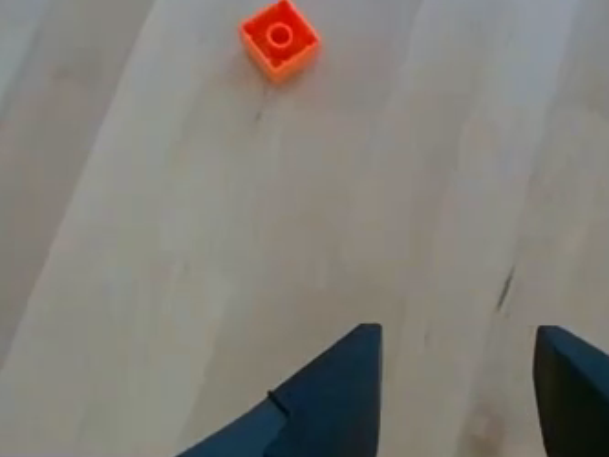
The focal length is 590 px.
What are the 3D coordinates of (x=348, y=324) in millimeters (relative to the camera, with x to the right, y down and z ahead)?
(25, 53, 326)

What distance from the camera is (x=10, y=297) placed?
323mm

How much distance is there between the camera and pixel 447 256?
33.4 centimetres

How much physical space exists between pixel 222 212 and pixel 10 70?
0.434 ft

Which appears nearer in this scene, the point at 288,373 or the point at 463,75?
the point at 288,373

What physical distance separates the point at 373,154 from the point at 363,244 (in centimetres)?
5.3

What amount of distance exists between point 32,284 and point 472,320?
0.234m

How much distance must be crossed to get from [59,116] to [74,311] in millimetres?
104

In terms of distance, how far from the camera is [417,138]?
1.130ft

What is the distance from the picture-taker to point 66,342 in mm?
320

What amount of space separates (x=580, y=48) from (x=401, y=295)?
0.647 ft

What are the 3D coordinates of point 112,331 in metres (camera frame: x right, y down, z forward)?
(-0.097, 0.054, 0.322)

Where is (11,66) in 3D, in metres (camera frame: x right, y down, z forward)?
(-0.151, -0.085, 0.342)

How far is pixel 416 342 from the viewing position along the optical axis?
326mm

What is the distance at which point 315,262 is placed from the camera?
331 millimetres

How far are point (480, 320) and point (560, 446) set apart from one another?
0.252 m

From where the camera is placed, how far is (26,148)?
0.335m

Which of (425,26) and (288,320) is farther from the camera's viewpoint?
(425,26)

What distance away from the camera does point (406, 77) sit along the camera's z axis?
35.0 cm

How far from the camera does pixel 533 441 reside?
31.9 centimetres

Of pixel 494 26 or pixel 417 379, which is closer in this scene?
pixel 417 379
